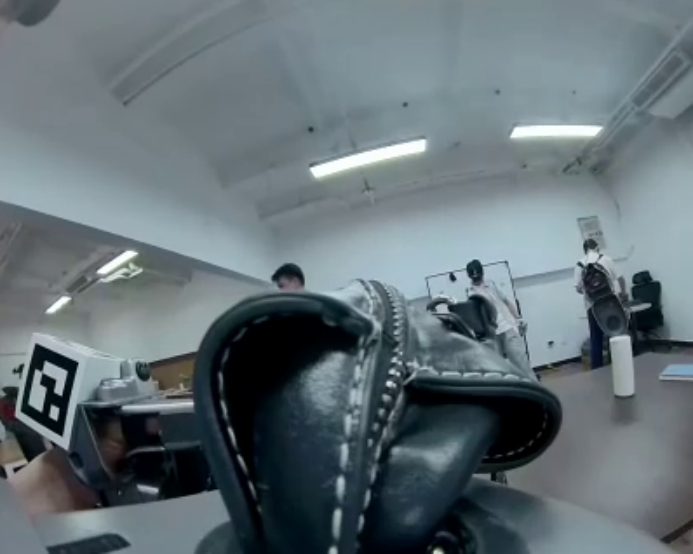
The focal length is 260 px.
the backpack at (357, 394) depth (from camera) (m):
0.07
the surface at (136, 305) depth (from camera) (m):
5.00
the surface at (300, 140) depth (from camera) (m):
3.05
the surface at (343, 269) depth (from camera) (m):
4.04
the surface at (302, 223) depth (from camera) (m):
4.33
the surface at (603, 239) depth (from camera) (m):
3.20
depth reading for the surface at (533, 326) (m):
3.30
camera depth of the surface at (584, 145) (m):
2.88
